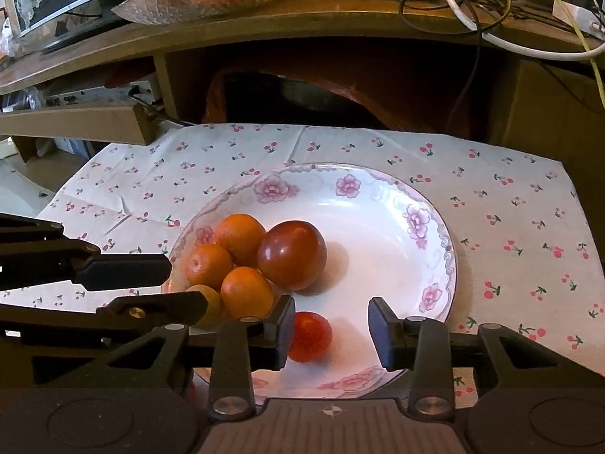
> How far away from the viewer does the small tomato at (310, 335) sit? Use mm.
171 mm
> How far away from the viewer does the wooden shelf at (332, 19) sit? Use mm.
272 mm
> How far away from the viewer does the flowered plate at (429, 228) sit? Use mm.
213 mm
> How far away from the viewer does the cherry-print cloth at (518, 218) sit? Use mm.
252 mm
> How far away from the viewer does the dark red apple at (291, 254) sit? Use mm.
197 mm
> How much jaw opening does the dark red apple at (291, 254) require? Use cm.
4.2 cm
